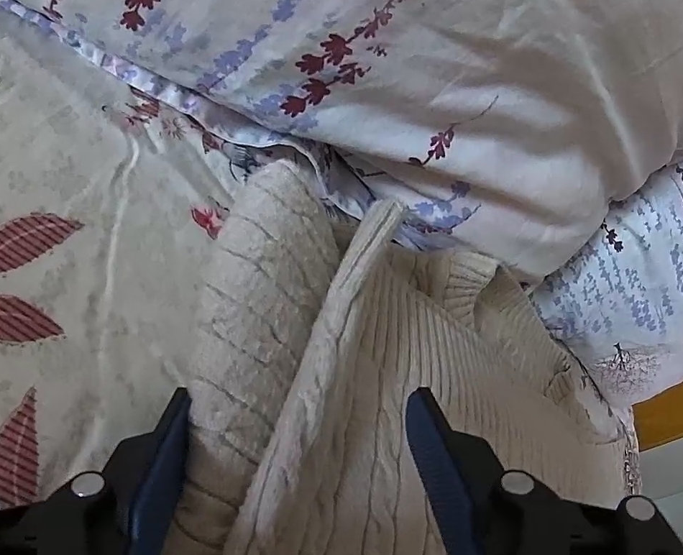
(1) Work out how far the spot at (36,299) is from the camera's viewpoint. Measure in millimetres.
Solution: Maybe 97 millimetres.
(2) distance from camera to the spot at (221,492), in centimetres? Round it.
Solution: The camera is 10 centimetres from the spot at (221,492).
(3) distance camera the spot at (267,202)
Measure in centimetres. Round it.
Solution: Somewhere near 13 centimetres.
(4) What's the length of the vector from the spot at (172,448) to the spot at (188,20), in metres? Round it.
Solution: It comes to 0.12 metres.
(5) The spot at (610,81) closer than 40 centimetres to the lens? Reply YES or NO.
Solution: YES
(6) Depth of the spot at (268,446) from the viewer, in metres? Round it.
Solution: About 0.10 metres from the camera.
